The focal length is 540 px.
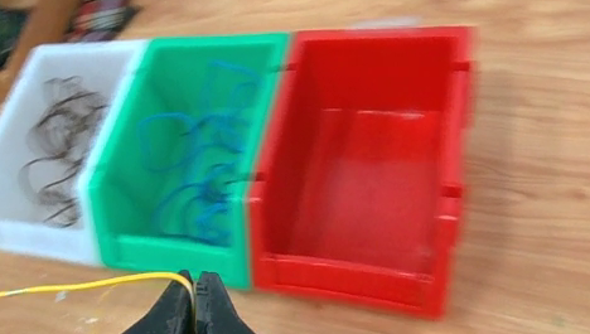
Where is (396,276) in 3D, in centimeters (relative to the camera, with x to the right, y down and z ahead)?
(5.8, 6.5, 32.4)

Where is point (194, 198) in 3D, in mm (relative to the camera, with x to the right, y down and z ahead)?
(-81, 26, 431)

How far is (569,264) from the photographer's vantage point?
351 millimetres

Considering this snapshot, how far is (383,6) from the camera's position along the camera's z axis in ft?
1.66

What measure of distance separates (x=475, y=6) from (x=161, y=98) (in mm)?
270

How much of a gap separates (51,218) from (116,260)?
10.7 cm

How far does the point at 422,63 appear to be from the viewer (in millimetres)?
392

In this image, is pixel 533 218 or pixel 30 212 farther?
pixel 30 212

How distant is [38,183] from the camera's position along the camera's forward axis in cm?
45.3

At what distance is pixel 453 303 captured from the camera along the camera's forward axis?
0.35 metres

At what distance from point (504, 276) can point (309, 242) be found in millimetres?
128

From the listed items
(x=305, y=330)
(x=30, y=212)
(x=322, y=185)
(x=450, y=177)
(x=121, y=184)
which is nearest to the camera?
(x=450, y=177)

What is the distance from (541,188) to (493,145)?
0.04m

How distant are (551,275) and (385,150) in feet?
0.46

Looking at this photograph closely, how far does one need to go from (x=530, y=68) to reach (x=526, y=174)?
0.09 meters

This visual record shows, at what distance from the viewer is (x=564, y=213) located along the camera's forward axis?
0.37 m

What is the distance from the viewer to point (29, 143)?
450 millimetres

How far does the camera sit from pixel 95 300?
0.41 meters

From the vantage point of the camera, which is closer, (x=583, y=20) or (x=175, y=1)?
(x=583, y=20)

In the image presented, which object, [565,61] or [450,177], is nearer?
[450,177]

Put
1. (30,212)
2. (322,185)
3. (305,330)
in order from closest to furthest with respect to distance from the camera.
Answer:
1. (305,330)
2. (322,185)
3. (30,212)

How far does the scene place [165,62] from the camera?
1.425ft

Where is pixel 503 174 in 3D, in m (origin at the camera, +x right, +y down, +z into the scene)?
(0.141, 0.006, 0.394)
